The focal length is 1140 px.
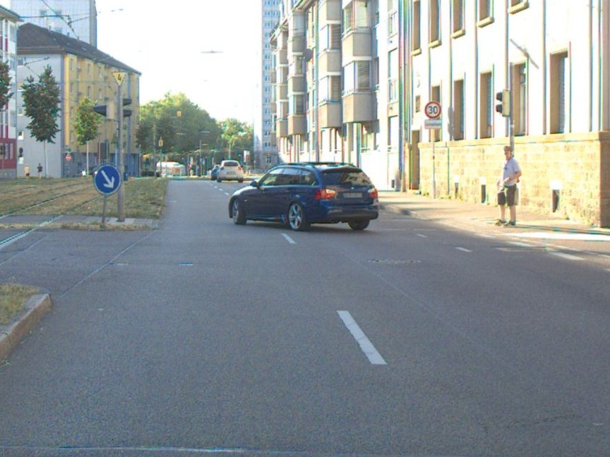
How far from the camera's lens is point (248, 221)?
2681cm

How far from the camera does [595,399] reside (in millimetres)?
7679

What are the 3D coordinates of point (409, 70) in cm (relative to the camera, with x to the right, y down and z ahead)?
(417, -600, 4567)

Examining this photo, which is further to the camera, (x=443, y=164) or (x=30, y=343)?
(x=443, y=164)

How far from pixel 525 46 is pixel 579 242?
422 inches

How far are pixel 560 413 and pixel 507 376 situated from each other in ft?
3.53

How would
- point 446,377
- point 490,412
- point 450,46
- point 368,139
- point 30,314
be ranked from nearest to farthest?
point 490,412
point 446,377
point 30,314
point 450,46
point 368,139

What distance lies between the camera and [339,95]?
63.5 metres

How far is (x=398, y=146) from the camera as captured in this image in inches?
1852

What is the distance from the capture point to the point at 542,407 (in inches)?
291

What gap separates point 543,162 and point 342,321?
19.7 metres

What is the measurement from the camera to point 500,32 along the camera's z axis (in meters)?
33.1

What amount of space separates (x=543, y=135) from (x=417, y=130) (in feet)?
52.8

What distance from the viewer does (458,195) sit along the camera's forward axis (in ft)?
124

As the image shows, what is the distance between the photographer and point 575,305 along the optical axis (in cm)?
1249

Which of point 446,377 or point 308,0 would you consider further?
point 308,0

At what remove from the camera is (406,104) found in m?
45.9

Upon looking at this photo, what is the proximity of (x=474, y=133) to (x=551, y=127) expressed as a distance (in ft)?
23.0

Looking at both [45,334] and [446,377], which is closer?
[446,377]

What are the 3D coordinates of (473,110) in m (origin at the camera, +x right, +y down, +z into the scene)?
(5.26, -3.55, 36.16)

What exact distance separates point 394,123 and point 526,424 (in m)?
42.5

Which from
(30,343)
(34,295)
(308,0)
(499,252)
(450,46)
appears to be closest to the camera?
(30,343)

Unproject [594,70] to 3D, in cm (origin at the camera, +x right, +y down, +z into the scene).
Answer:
(651, -342, 2621)
